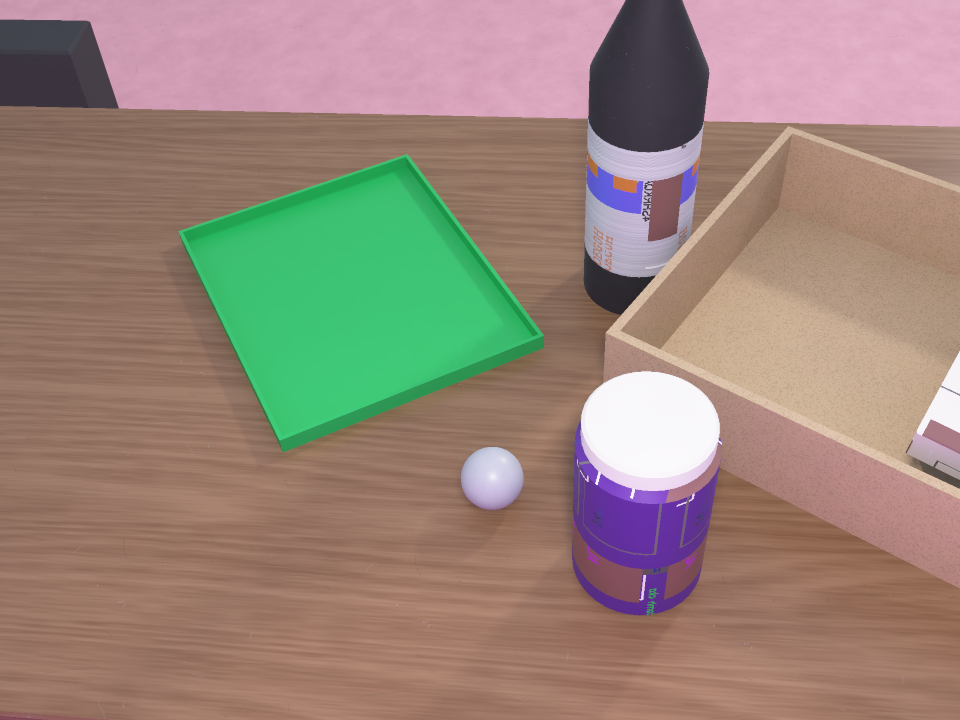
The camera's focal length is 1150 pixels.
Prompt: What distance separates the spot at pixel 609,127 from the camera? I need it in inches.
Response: 28.9 in.

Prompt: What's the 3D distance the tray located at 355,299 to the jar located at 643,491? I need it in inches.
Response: 13.7 in.

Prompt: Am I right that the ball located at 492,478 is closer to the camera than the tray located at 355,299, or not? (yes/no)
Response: Yes.

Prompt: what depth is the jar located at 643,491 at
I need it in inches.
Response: 23.2 in.

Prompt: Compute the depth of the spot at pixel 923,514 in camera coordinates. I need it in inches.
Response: 26.0 in.

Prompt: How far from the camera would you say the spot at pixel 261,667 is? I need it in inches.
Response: 26.3 in.

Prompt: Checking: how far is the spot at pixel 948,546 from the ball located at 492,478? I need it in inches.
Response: 10.6 in.

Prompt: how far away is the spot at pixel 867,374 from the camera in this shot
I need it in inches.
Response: 31.2 in.

